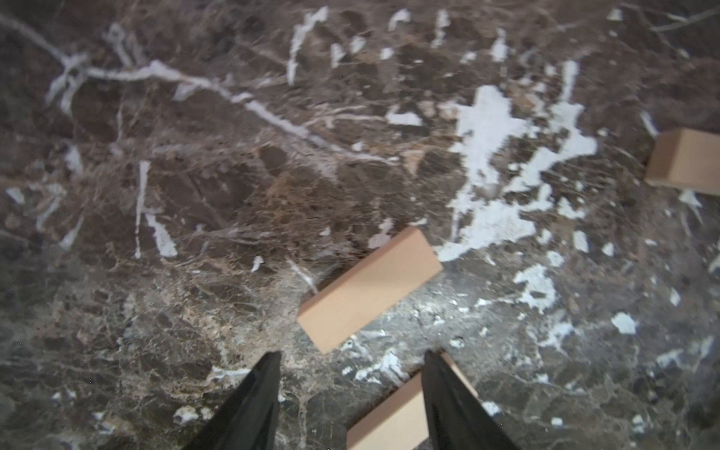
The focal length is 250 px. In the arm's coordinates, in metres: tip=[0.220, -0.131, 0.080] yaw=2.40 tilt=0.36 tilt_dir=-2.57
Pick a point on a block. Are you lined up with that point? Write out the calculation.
Block: pixel (396, 269)
Going straight down, the gripper lands at: (344, 303)
Error right in the image ≈ 0.031 m
Error up in the image ≈ 0.019 m
Image right, in the arm's axes = (cos(yaw), sin(yaw)) = (cos(2.40), sin(2.40)) = (-0.737, 0.675)
Image up, in the arm's axes = (-sin(yaw), cos(yaw)) = (-0.675, -0.737)
Move = error right · image right + error up · image up = 0.031 · (-0.737, 0.675) + 0.019 · (-0.675, -0.737) = (-0.036, 0.007) m
New position = tip + move = (0.220, -0.131) + (-0.036, 0.007) = (0.184, -0.124) m
Distance to move = √((-0.036)² + 0.007²) = 0.037 m
Lined up (within 0.02 m)? 0.037 ≥ 0.02, so no
